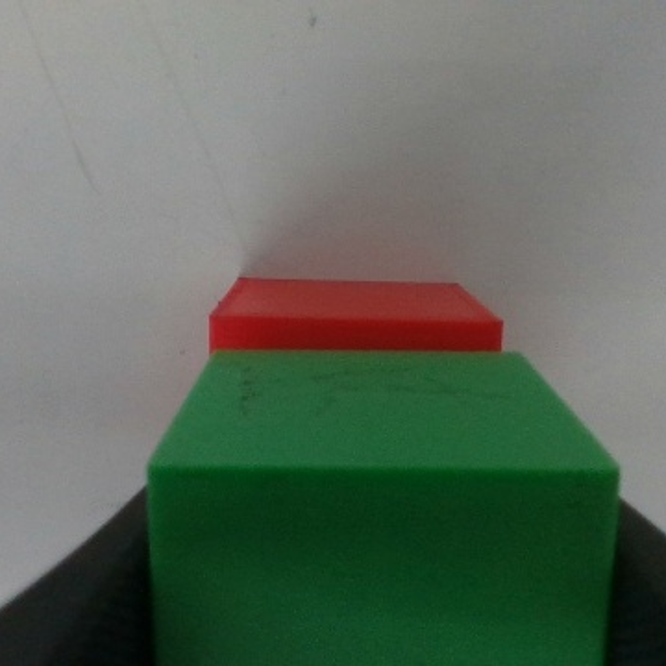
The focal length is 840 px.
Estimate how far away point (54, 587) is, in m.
0.09
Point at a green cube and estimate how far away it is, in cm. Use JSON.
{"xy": [385, 483], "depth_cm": 9.1}
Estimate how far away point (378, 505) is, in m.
0.09
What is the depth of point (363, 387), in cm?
12.0
